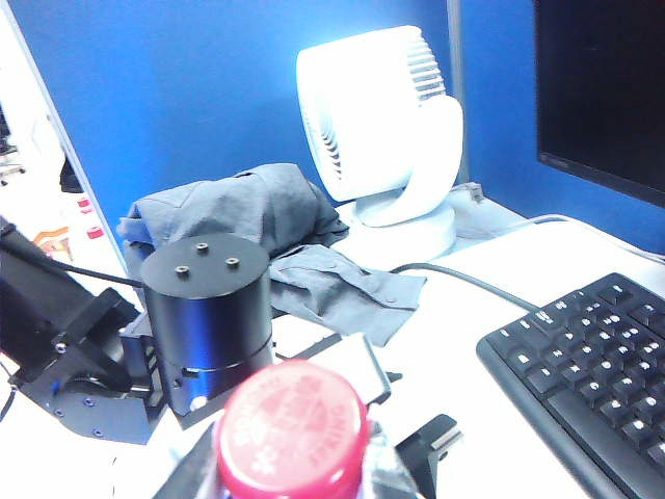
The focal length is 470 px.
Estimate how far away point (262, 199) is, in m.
0.52
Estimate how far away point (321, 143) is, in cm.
57.3
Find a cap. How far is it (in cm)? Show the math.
Location: (292, 436)
Edges: (217, 429), (368, 429)
Apparent span = 368 - 217 = 151 px
True span ≈ 2.7 cm
Depth = focal length · true span / apparent span = 470 · 2.7 / 151 = 8.4 cm
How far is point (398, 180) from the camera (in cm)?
55.6
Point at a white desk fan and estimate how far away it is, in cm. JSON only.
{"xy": [381, 120], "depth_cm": 50.8}
